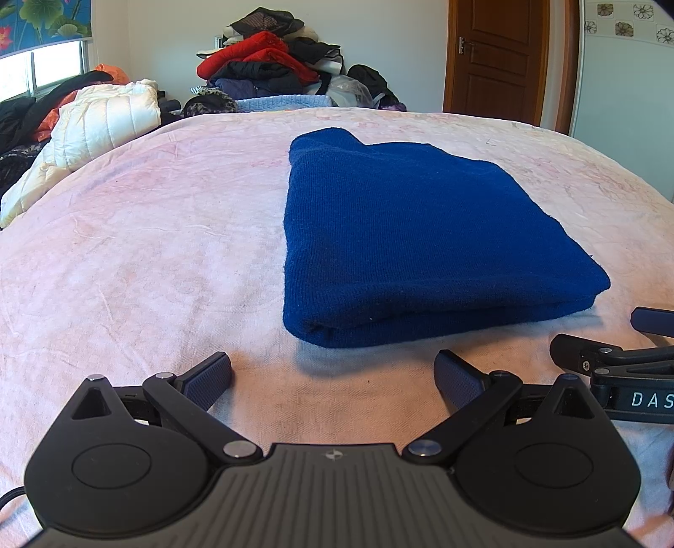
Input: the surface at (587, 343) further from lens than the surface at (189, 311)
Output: no
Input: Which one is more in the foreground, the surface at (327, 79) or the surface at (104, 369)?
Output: the surface at (104, 369)
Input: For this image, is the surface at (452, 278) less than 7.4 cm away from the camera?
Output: no
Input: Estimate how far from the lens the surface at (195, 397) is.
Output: approx. 10.2 cm
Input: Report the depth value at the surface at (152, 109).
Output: approx. 53.3 cm
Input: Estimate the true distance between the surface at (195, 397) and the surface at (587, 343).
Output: approx. 17.0 cm
